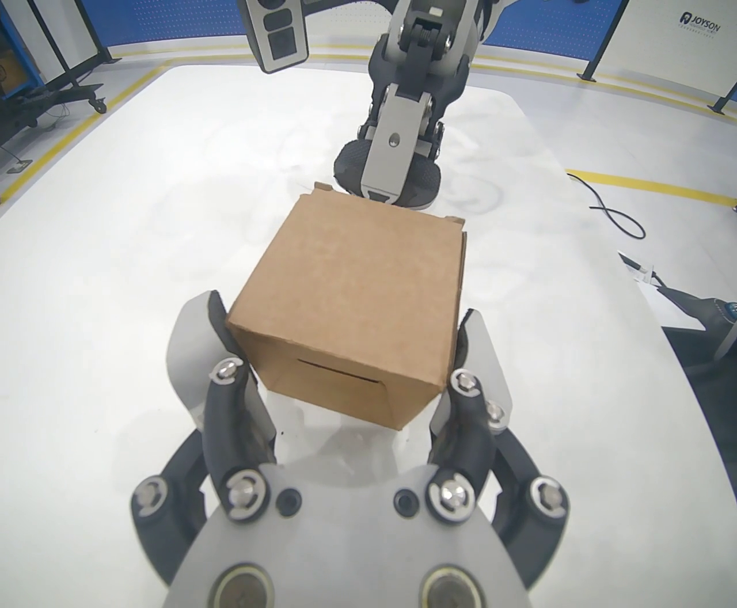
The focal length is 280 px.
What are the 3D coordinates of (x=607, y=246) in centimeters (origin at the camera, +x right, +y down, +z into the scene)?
(24.6, -6.1, 25.2)

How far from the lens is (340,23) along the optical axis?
2.164 meters

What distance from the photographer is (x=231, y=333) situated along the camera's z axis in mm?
99

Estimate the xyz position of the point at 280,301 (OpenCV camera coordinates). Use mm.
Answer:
(-25, -3, 97)

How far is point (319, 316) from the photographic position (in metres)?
0.095

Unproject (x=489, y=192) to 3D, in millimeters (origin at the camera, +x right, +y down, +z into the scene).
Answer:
(145, -123, 286)

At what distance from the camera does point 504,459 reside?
0.250 feet

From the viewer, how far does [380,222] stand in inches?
4.90

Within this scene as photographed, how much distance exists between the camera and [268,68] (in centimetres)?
16.8

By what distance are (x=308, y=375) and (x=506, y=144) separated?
0.406 metres

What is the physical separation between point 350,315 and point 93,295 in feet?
0.699

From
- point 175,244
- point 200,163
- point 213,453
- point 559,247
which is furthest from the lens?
point 200,163

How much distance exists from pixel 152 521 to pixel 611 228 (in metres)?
1.685

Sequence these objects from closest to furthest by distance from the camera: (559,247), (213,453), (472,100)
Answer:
(213,453) < (559,247) < (472,100)

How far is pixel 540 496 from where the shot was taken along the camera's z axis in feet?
0.215

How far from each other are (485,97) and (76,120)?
2.621 meters

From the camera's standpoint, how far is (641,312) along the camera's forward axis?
21.0 cm

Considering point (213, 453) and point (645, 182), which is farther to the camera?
point (645, 182)

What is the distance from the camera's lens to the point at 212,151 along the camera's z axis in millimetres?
303

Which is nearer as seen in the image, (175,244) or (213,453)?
(213,453)

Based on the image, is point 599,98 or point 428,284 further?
point 599,98

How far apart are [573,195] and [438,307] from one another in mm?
318

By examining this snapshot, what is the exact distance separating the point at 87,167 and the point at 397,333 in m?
0.393
